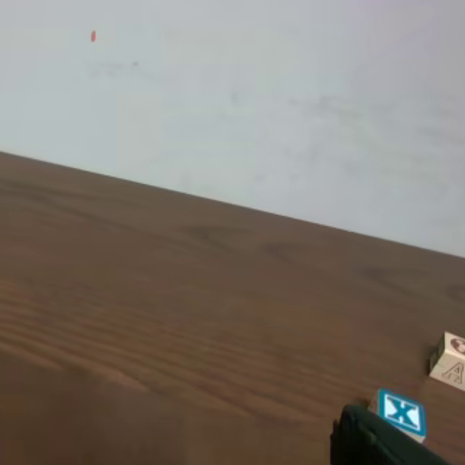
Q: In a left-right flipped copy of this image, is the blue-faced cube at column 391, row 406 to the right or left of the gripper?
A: left
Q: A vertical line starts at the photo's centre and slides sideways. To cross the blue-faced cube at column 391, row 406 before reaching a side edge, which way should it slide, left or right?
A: right
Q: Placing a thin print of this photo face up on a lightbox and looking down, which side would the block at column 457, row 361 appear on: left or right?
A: right
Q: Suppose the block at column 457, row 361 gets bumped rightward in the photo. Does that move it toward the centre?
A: no
